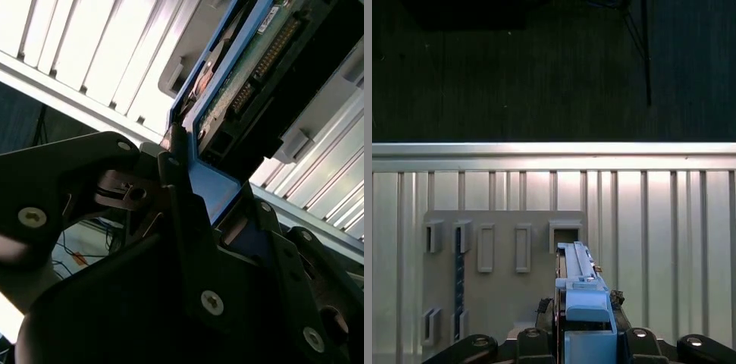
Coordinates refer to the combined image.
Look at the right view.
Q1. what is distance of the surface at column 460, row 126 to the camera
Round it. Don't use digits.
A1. One hundred twenty-one centimetres

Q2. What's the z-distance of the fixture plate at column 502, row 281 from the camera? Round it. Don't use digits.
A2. Thirty-eight centimetres

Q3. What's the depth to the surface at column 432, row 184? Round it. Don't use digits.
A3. Thirty-nine centimetres

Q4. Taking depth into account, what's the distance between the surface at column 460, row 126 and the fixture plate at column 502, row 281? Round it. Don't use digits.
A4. Ninety-six centimetres

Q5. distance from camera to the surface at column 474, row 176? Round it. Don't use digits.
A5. Thirty-nine centimetres

